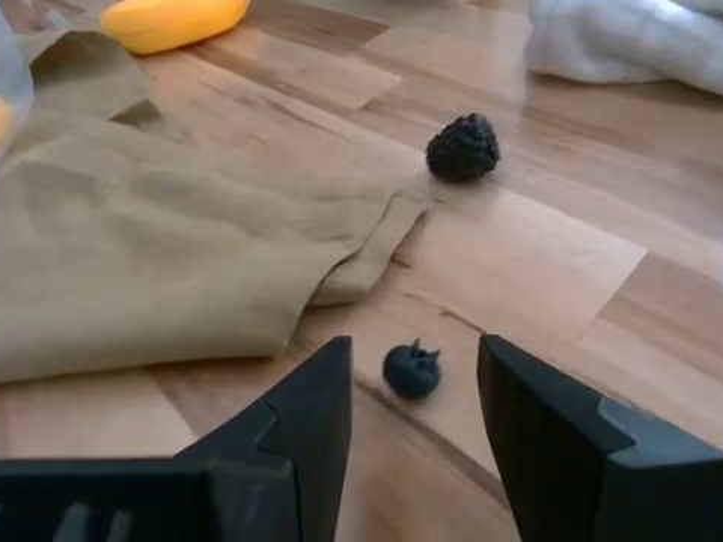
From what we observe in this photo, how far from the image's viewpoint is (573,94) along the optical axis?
0.21 metres

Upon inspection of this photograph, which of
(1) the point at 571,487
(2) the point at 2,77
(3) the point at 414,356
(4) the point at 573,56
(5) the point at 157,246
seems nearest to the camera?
(1) the point at 571,487

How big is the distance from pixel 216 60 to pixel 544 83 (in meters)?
0.19

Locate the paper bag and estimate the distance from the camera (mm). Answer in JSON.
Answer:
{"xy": [110, 258], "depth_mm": 183}

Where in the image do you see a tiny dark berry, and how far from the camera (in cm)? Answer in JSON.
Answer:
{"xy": [410, 369], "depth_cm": 12.4}

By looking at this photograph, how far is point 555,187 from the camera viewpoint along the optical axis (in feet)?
0.58

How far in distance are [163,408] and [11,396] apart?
0.05 metres

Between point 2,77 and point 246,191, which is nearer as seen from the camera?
point 246,191

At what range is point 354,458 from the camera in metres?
0.12

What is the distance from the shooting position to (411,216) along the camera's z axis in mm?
171

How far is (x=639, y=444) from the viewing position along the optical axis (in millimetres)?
59

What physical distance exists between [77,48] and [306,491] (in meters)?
0.34

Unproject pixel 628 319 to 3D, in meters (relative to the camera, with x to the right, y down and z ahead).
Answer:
(0.076, 0.014, 0.136)

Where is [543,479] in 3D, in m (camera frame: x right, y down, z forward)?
(0.028, 0.032, 0.073)

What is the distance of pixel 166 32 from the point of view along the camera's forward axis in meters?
0.31

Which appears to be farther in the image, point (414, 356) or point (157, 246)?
point (157, 246)

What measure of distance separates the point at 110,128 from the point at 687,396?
247mm

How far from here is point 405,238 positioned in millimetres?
171

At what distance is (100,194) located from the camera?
20.9 centimetres
